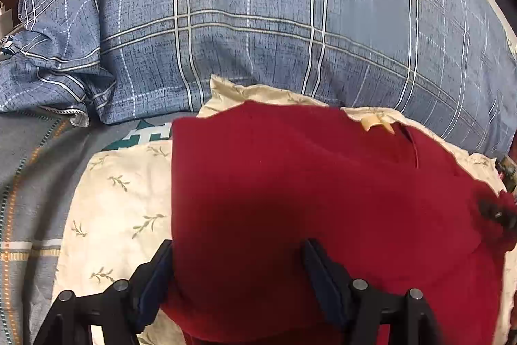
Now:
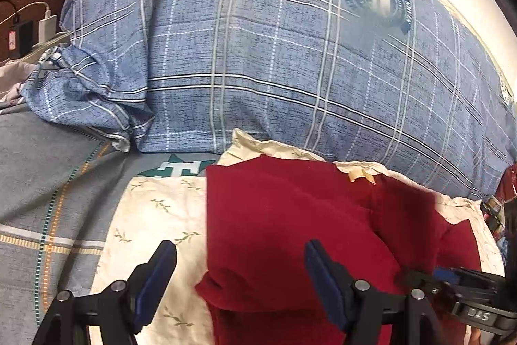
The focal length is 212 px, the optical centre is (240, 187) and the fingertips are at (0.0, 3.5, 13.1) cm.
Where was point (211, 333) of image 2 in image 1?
out of view
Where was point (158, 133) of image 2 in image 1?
[123, 99]
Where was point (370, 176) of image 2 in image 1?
[387, 124]
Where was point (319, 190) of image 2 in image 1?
[326, 141]
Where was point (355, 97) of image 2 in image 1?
[358, 29]
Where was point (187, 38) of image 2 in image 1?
out of view
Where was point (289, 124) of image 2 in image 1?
[279, 63]
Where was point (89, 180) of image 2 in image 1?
[44, 167]
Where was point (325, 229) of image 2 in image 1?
[337, 189]
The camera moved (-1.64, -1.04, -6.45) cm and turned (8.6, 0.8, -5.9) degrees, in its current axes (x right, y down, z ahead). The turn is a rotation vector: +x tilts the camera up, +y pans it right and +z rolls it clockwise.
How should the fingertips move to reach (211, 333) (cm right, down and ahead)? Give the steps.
Match in image 1: out of view, so can't triangulate
Estimated depth ≈ 13.5 cm
Right of the camera ≈ -2.3 cm
Down from the camera ≈ 11.3 cm
Offset = (right, down, depth) − fingertips = (-2.3, 11.3, 13.5) − (0.0, 3.5, 13.1) = (-2.3, 7.8, 0.4) cm
Is that point where the fingertips would close? no
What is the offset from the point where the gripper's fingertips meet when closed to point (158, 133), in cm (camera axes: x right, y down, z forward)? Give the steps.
Match in image 1: (123, 99)
Lens distortion: too large to triangulate
Estimated depth ≈ 29.9 cm
Right of the camera ≈ -12.6 cm
Down from the camera ≈ -8.3 cm
Offset = (right, down, depth) − fingertips = (-12.6, -8.3, 29.9) − (0.0, 3.5, 13.1) = (-12.6, -11.8, 16.8) cm
Is that point where the fingertips would close? no
